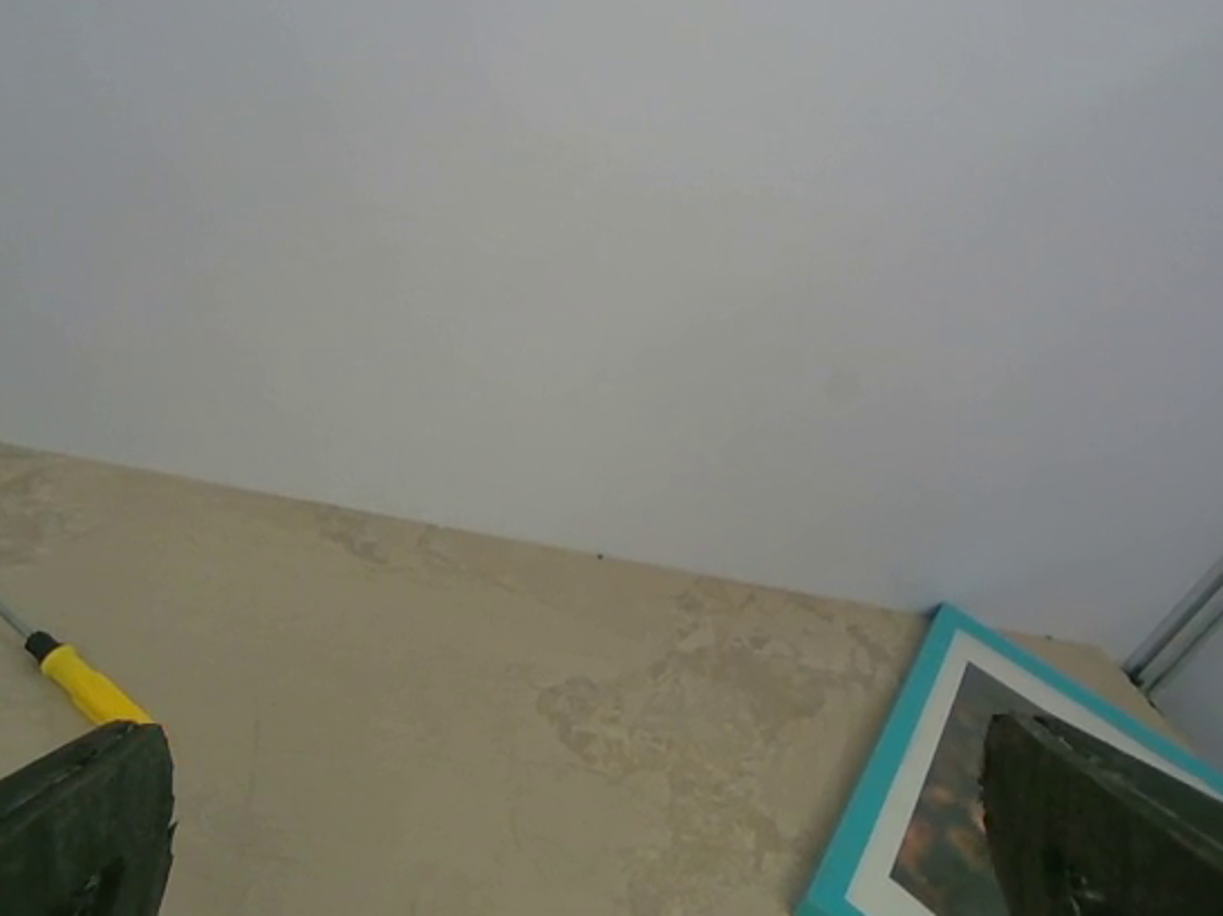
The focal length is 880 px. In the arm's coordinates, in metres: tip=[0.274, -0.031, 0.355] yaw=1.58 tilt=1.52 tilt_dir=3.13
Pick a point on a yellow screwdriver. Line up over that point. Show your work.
Yellow screwdriver: at (92, 690)
Going straight down, the gripper lands: below the picture
Offset right in the picture ≈ -0.158 m
Offset up in the picture ≈ 0.268 m
Picture right, in the arm's axes = (cos(yaw), sin(yaw)) = (cos(1.58), sin(1.58)) = (-0.009, 1.000)
Picture up, in the arm's axes = (-sin(yaw), cos(yaw)) = (-1.000, -0.009)
Move = offset right · picture right + offset up · picture up = -0.158 · (-0.009, 1.000) + 0.268 · (-1.000, -0.009) = (-0.267, -0.160) m
Goal = tip + move = (0.274, -0.031) + (-0.267, -0.160) = (0.007, -0.191) m
Length of the move = √((-0.267)² + (-0.160)²) = 0.311 m
Lined up before the move (within 0.02 m)? 0.311 ≥ 0.02, so no
